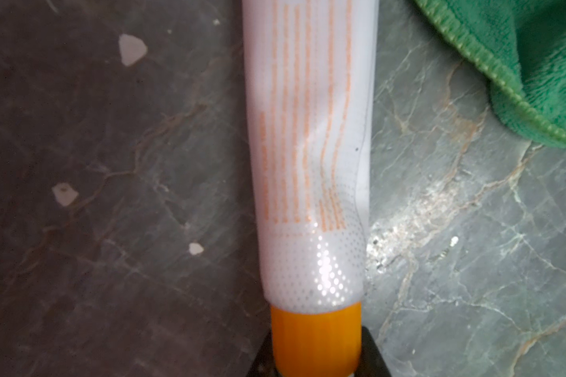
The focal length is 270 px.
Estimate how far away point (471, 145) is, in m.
0.10
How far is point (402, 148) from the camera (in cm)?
9.7
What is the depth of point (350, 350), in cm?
7.5
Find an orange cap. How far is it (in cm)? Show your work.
Pixel: (333, 349)
Endpoints: (273, 347), (360, 343)
Size in the image = sqrt((360 - 273)**2 + (347 - 343)**2) = 87 px
True size ~ 2.5 cm
Depth = focal length * true size / size in the image = 270 * 2.5 / 87 = 7.8 cm
